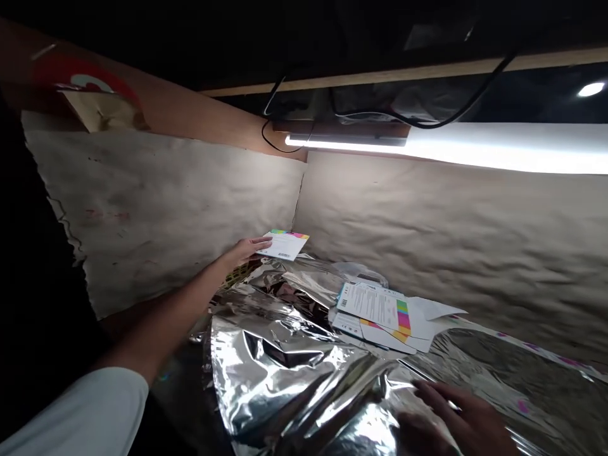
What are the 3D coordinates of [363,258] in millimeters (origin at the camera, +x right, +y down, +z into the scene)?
(211, 140, 694)

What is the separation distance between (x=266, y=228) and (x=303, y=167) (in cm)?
31.2

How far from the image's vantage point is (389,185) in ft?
1.864

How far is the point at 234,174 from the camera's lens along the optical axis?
1.586ft

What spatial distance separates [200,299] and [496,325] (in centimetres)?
79.6

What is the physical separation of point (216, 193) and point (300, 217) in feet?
1.270

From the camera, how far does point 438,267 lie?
588 millimetres

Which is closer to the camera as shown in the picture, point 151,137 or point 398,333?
point 151,137

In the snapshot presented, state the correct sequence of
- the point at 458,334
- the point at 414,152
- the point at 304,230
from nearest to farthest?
1. the point at 414,152
2. the point at 458,334
3. the point at 304,230

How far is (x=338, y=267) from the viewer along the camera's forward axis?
0.736 meters

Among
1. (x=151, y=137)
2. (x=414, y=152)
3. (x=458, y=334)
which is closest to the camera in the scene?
(x=151, y=137)

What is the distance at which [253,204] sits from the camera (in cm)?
58.2

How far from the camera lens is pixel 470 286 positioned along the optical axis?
0.557 metres

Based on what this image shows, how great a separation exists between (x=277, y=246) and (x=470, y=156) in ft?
1.605

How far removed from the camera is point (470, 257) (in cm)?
53.8

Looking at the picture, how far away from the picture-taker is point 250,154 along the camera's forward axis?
1.646ft

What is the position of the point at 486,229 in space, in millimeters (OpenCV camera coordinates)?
(467, 6, 492)

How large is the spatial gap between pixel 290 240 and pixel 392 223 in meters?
0.325

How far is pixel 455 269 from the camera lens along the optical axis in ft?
1.847

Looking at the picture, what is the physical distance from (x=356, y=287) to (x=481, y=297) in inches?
13.61

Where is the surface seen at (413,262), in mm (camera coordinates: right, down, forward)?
(346, 144, 617)

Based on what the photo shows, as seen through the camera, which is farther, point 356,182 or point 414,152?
point 356,182

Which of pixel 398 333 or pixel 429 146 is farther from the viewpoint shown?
pixel 398 333
